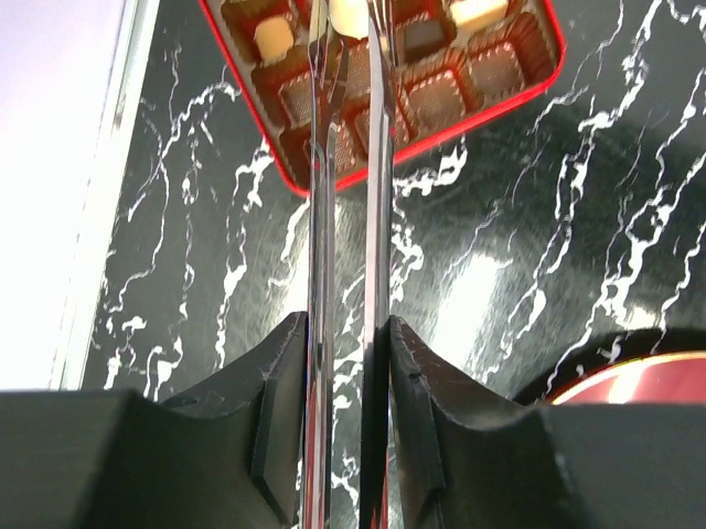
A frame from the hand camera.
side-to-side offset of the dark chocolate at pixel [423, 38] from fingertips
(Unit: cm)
4.5 centimeters to the right.
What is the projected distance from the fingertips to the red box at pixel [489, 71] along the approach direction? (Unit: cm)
Around 21.4 centimeters to go.
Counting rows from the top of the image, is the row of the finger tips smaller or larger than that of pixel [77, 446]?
The row number is smaller for the finger tips.
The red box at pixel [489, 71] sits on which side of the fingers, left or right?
That's right.
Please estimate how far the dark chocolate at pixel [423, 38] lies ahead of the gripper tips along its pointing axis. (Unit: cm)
About 21.4 centimeters.
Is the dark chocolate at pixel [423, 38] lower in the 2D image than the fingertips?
No.
